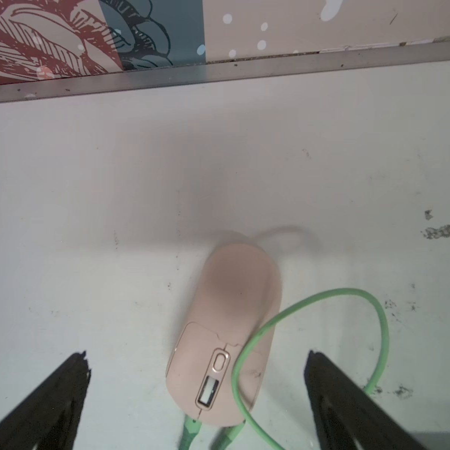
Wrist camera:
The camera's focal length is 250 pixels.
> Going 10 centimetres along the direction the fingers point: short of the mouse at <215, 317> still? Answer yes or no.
No.
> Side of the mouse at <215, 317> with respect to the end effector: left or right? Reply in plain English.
With the gripper as reference, the mouse at <215, 317> sits to the right.
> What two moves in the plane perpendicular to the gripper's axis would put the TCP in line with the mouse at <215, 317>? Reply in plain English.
The in-plane displacement from the gripper axis to the mouse at <215, 317> amounts to 1.1 centimetres to the right and 4.3 centimetres down.
